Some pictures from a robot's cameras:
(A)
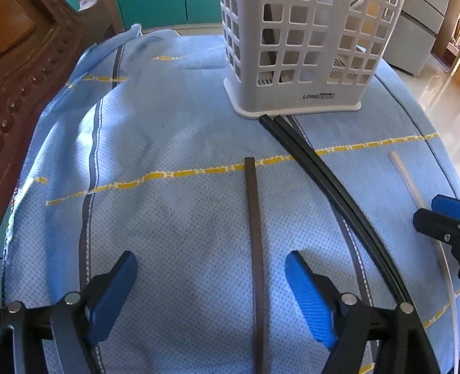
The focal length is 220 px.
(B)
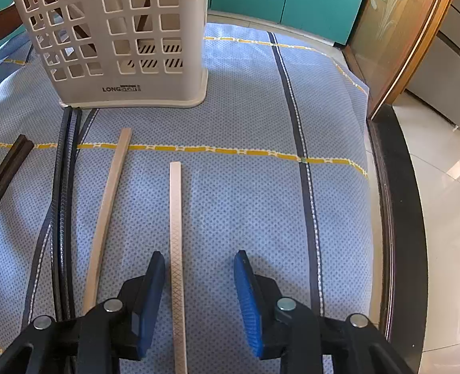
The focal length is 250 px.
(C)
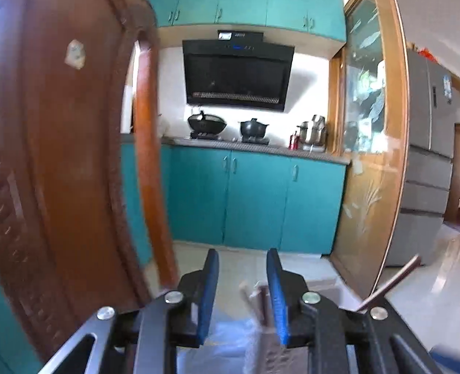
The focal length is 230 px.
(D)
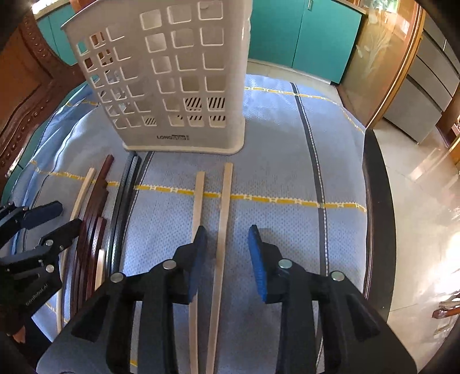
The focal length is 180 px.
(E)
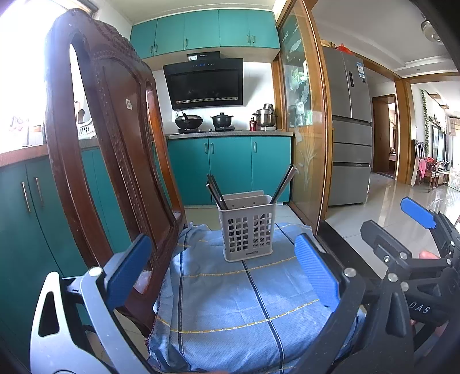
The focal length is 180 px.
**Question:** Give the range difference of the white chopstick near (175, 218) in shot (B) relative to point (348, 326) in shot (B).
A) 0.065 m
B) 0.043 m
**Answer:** A

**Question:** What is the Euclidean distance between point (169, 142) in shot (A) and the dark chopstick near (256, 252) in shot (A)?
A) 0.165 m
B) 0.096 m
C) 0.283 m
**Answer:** B

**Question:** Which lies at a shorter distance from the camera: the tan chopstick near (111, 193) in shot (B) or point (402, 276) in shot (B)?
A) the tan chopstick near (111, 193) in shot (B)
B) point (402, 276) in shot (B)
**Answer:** A

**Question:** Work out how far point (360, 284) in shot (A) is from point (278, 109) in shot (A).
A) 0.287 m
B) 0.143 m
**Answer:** B

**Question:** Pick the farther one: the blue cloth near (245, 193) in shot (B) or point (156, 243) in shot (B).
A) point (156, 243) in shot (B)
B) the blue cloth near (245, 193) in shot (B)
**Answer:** B

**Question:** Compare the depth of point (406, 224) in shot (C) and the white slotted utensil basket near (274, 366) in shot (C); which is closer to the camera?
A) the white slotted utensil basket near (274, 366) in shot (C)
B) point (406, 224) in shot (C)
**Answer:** A

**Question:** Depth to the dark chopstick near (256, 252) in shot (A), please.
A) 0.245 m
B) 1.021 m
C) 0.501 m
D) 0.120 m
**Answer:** D

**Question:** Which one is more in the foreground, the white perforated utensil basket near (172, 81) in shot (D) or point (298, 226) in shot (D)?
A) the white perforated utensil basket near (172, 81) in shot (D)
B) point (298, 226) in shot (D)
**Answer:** A

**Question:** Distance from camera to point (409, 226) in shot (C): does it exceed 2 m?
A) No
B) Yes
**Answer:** A

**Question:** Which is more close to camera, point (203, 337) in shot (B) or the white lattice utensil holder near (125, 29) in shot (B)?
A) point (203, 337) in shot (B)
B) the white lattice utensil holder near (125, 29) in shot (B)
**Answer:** A

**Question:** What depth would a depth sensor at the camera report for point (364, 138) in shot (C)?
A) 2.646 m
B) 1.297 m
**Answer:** B

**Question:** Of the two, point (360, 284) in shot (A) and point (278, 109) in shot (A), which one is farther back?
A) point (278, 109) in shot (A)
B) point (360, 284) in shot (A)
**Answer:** A

